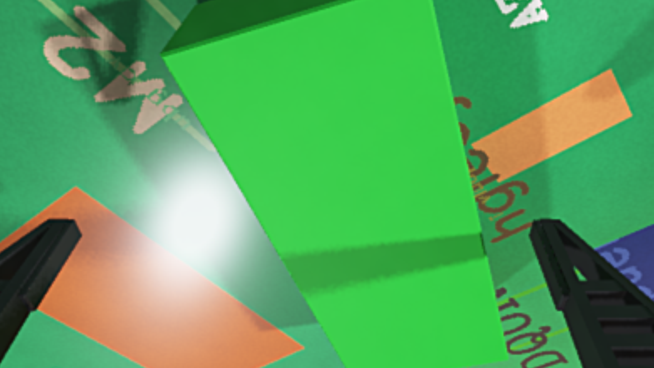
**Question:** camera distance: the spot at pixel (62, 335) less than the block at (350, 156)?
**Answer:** No

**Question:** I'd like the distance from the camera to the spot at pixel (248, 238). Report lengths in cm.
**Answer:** Roughly 11.9 cm from the viewpoint.

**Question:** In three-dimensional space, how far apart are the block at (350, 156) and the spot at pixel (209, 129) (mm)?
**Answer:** Best guess: 22 mm.

